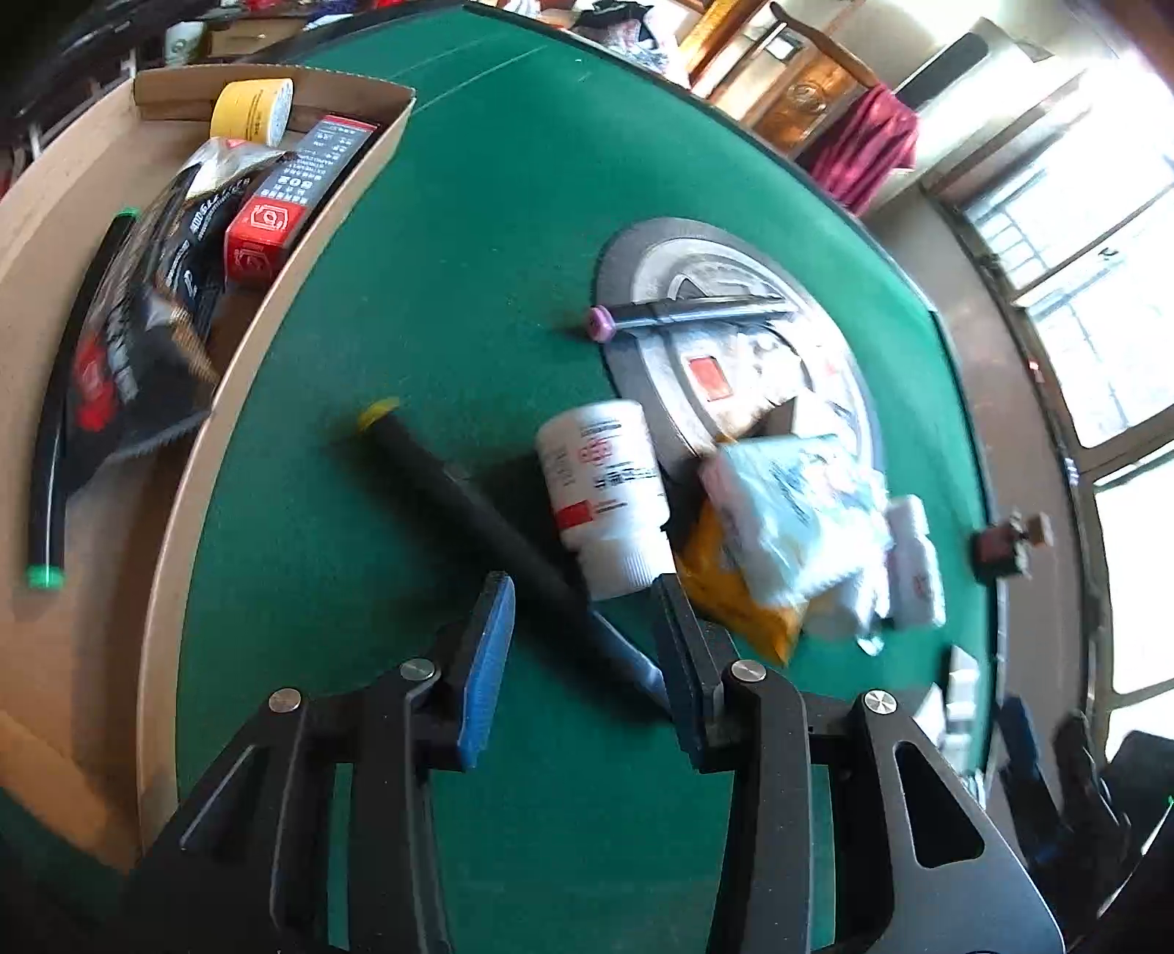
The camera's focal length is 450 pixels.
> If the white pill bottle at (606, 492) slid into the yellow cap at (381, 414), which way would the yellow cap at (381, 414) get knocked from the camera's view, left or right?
left
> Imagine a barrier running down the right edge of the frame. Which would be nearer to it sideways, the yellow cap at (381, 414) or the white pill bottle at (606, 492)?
the white pill bottle
